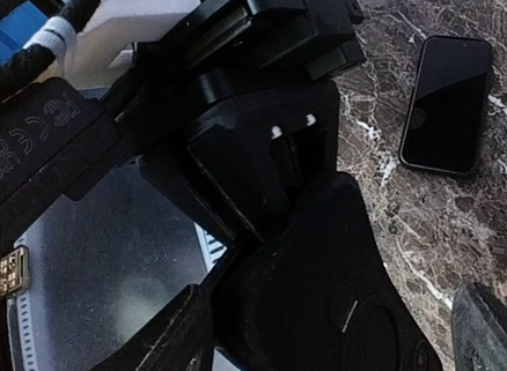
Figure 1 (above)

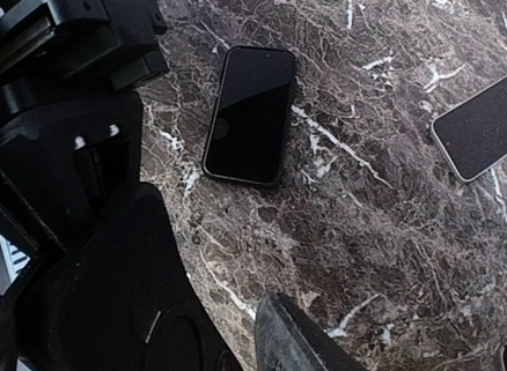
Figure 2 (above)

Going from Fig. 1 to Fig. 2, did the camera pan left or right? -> Right
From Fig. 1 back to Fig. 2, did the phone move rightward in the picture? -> No
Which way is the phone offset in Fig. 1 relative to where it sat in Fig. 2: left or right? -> Right
